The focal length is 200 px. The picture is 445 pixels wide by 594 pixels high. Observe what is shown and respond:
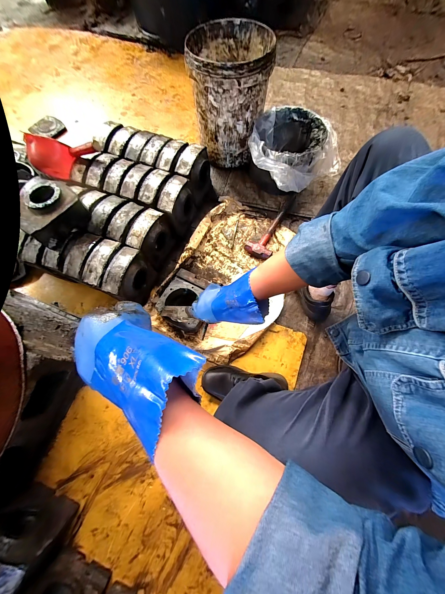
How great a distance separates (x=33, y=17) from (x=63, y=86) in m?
0.798

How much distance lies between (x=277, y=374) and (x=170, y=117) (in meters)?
1.277

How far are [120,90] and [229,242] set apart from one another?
1.066 m

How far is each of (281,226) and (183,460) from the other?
83.5 cm

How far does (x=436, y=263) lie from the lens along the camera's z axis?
171mm

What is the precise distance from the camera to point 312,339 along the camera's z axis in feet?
2.310

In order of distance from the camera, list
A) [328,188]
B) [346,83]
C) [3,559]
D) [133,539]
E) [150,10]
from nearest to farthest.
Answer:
1. [3,559]
2. [133,539]
3. [328,188]
4. [346,83]
5. [150,10]

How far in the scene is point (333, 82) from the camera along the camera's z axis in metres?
0.985

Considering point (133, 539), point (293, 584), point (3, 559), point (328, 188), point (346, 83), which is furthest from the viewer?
point (346, 83)

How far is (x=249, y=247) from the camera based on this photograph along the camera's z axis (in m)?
0.789

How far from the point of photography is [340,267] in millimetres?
282

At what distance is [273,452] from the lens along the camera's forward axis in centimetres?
21.0

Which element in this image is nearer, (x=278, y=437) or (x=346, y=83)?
(x=278, y=437)

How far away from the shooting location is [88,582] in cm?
50.1

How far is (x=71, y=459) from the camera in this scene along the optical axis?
1.965ft

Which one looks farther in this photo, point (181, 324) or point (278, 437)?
point (181, 324)

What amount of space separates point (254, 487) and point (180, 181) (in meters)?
0.803

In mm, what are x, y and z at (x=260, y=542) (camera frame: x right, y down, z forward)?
(25, 161, 133)

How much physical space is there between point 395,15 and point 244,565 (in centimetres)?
197.0

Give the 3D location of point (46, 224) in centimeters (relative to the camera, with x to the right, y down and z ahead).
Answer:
(-48.9, -20.0, 56.4)

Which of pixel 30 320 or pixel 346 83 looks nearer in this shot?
pixel 30 320

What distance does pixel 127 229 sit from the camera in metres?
0.656

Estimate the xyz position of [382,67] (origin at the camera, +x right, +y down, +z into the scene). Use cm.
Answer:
(77.4, -110.8, 98.2)
